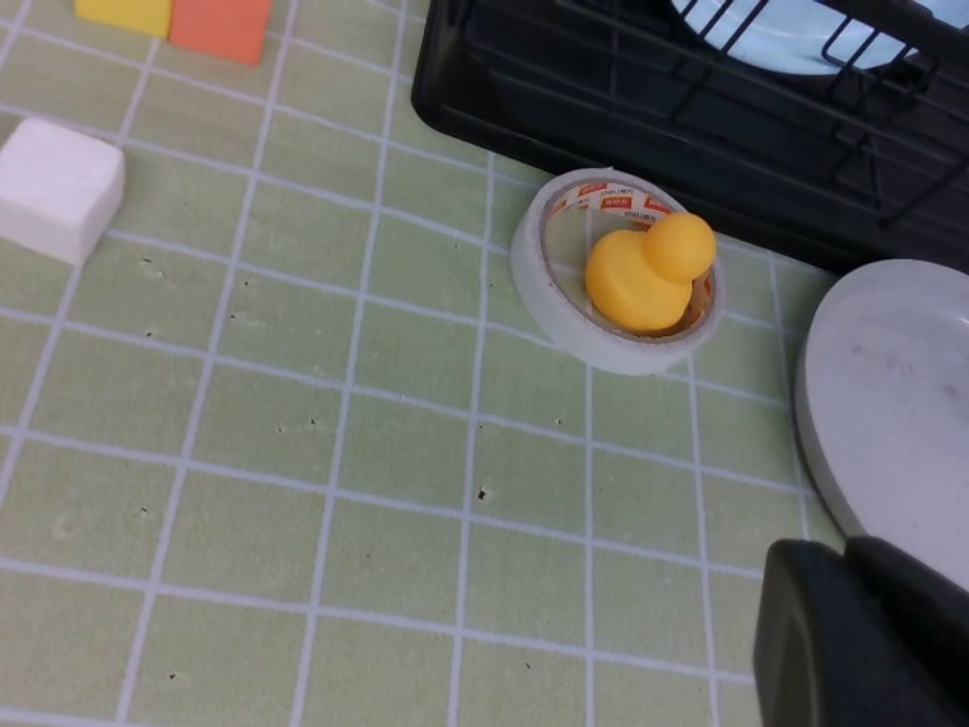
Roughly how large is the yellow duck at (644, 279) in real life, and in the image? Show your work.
Actual size ≈ 5.5 cm
Opposite edges: (589, 296), (713, 258)
Size in the image = √((713 − 589)² + (296 − 258)²) = 130 px
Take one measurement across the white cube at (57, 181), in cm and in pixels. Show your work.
Actual size ≈ 4.4 cm
Opposite edges: (33, 249), (76, 132)
Size in the image = √((76 − 33)² + (249 − 132)²) = 125 px
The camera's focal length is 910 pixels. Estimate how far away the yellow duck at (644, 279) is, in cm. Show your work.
Distance from the camera = focal length × actual size ÷ size in the image = 910 × 5.5 ÷ 130 = 38.5 cm
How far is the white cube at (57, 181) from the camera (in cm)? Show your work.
Distance from the camera = focal length × actual size ÷ size in the image = 910 × 4.4 ÷ 125 = 32.0 cm
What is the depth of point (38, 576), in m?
0.279
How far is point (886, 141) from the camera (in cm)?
49.9
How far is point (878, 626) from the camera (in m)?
0.089
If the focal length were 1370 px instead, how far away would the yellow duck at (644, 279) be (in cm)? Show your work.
Distance from the camera = focal length × actual size ÷ size in the image = 1370 × 5.5 ÷ 130 = 58.0 cm
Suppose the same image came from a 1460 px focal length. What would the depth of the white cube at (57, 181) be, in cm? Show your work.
Distance from the camera = focal length × actual size ÷ size in the image = 1460 × 4.4 ÷ 125 = 51.4 cm
